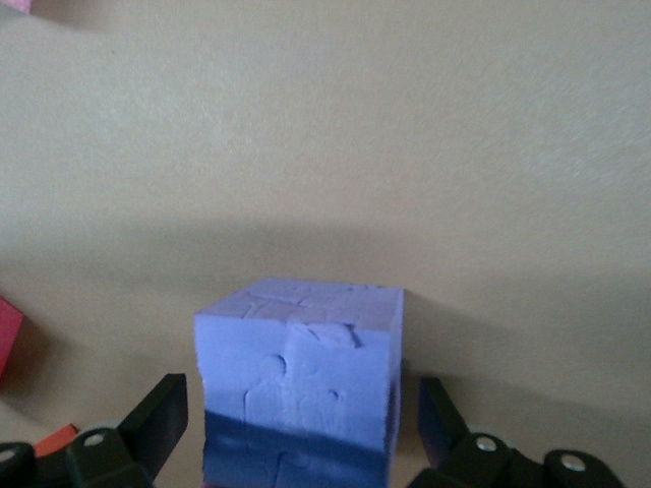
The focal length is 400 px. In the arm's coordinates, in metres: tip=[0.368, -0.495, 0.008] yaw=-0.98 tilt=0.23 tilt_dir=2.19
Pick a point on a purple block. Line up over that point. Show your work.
Purple block: pixel (299, 355)
Going straight down, the gripper lands at: (303, 397)
Error right in the picture ≈ 0.013 m
Error up in the picture ≈ 0.035 m
Picture right, in the arm's axes = (cos(yaw), sin(yaw)) = (cos(-0.98), sin(-0.98)) = (0.557, -0.830)
Picture up, in the arm's axes = (-sin(yaw), cos(yaw)) = (0.830, 0.557)
Move = error right × picture right + error up × picture up = 0.013 × (0.557, -0.830) + 0.035 × (0.830, 0.557) = (0.036, 0.009) m
Target = tip + move = (0.368, -0.495) + (0.036, 0.009) = (0.404, -0.486) m
Length of the move = √(0.036² + 0.009²) = 0.037 m
Already lined up (within 0.02 m)? 0.037 ≥ 0.02, so no
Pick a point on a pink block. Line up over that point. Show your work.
Pink block: pixel (10, 314)
Going straight down, the gripper lands at: (303, 397)
Error right in the picture ≈ -0.168 m
Error up in the picture ≈ 0.025 m
Picture right, in the arm's axes = (cos(yaw), sin(yaw)) = (cos(-0.98), sin(-0.98)) = (0.557, -0.830)
Picture up, in the arm's axes = (-sin(yaw), cos(yaw)) = (0.830, 0.557)
Move = error right × picture right + error up × picture up = -0.168 × (0.557, -0.830) + 0.025 × (0.830, 0.557) = (-0.073, 0.153) m
Target = tip + move = (0.368, -0.495) + (-0.073, 0.153) = (0.295, -0.342) m
Length of the move = √((-0.073)² + 0.153²) = 0.170 m
Already lined up (within 0.02 m)? 0.170 ≥ 0.02, so no
